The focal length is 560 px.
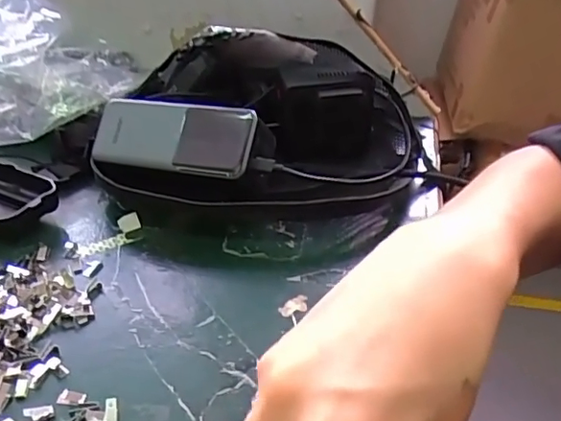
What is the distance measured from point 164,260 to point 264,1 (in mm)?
278

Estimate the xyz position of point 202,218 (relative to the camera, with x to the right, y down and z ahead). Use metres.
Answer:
(-0.058, 0.006, 0.415)

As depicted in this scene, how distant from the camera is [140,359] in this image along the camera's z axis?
0.312m

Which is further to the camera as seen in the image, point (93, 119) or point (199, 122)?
point (93, 119)

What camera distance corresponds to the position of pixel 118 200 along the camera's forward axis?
43.5 centimetres

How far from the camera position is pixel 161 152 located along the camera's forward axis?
41.0cm

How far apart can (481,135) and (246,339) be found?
3.955ft

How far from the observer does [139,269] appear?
1.232ft

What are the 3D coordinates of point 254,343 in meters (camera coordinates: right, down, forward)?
(-0.015, 0.077, 0.321)

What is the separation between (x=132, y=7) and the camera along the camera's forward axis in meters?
0.564

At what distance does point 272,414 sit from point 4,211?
35.0cm

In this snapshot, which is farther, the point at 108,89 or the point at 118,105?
the point at 108,89

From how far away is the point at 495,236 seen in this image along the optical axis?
0.724ft

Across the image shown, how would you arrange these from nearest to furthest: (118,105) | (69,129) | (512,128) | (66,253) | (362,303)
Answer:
(362,303)
(66,253)
(118,105)
(69,129)
(512,128)

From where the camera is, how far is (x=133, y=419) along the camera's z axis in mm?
280

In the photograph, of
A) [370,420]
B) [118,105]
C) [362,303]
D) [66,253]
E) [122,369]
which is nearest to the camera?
[370,420]

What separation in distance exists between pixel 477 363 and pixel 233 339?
0.170m

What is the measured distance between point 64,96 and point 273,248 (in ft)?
0.851

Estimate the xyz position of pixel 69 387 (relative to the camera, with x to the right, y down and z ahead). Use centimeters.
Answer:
(-11.1, 9.3, 29.5)

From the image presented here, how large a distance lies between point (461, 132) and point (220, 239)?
113.4 cm

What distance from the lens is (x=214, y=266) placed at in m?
0.380

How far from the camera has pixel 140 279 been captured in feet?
1.203

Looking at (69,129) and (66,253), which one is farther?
(69,129)
